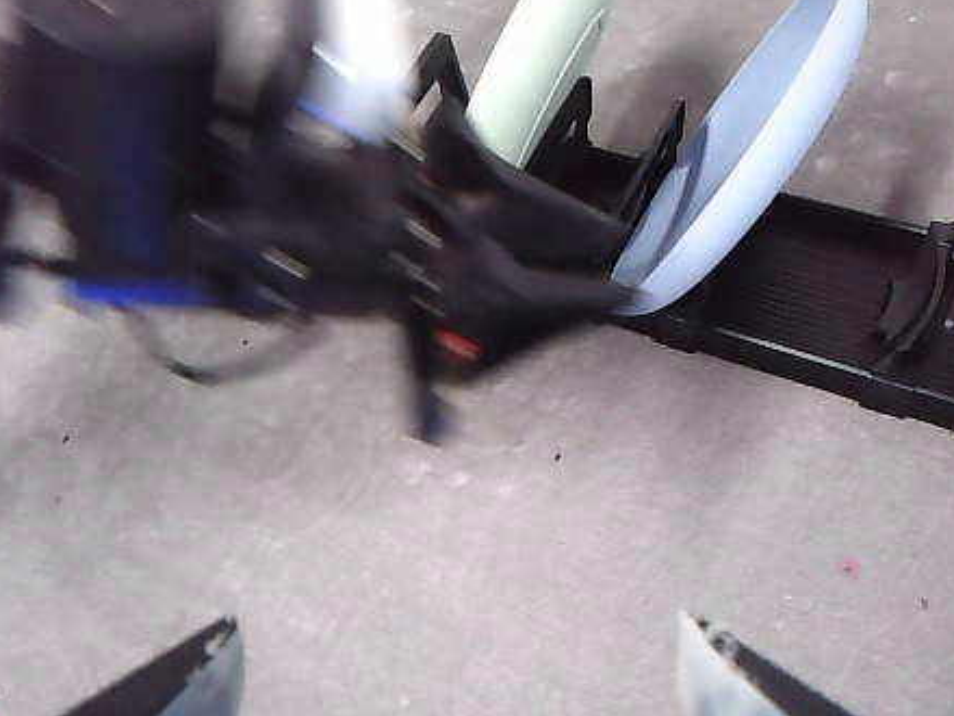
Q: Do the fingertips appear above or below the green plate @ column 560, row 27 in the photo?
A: below
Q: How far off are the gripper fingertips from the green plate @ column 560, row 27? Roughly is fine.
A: 38 cm
